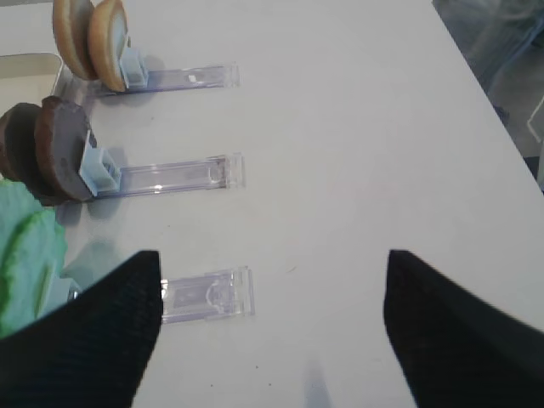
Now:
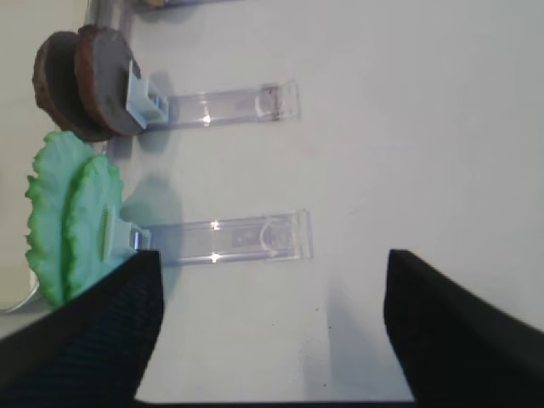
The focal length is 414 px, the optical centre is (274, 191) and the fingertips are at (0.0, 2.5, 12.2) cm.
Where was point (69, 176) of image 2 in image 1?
[16, 221]
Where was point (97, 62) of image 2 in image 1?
[56, 126]
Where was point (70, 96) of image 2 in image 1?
[25, 158]
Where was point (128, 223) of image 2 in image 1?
[68, 280]
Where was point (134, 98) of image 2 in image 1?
[88, 164]
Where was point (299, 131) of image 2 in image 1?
[244, 197]
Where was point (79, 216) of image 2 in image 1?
[20, 257]
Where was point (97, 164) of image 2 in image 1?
[44, 217]
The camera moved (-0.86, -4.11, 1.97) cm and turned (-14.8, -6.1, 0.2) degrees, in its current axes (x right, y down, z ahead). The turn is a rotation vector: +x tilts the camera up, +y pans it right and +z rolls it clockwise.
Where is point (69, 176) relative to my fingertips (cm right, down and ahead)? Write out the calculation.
Same point in image 1: (16, 221)
Lens distortion: small
With the camera's turn undone = (16, 221) rotated by (14.8, 6.1, -0.2) degrees = (71, 115)
Parallax in y = 115 − 176 = -61 px
Pixels from centre = 115 − 191 = -76 px
Depth = (focal length × move down − pixels from centre × move ahead) / parallax = (414 × (-4.11) − (-76) × 1.97) / (-61) = (-1701.54 − (-149.72)) / (-61) = -1551.82 / (-61) = 25.4 cm
Right of the camera = (x − centre x) × depth / focal length = (69 − 274) × 25.4 / 414 = -12.6 cm
Down from the camera = (y − centre y) × depth / focal length = (176 − 191) × 25.4 / 414 = -0.9 cm
From the fingertips = (right, down, depth) − fingertips = (-12.6, -0.9, 25.4) − (0.0, 2.5, 12.2) = (-12.6, -3.4, 13.2) cm
Is that point where the fingertips would close? no
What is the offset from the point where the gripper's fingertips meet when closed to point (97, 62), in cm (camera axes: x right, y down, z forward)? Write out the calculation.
Same point in image 1: (56, 126)
Lens distortion: small
With the camera's turn undone = (56, 126) rotated by (14.8, 6.1, -0.2) degrees = (95, 16)
Parallax in y = 16 − 62 = -46 px
Pixels from centre = 16 − 191 = -175 px
Depth = (focal length × move down − pixels from centre × move ahead) / parallax = (414 × (-4.11) − (-175) × 1.97) / (-46) = (-1701.54 − (-344.75)) / (-46) = -1356.79 / (-46) = 29.5 cm
Right of the camera ≈ -12.5 cm
Down from the camera ≈ -9.1 cm
From the fingertips = (right, down, depth) − fingertips = (-12.5, -9.1, 29.5) − (0.0, 2.5, 12.2) = (-12.5, -11.6, 17.3) cm
Is that point where the fingertips would close? no
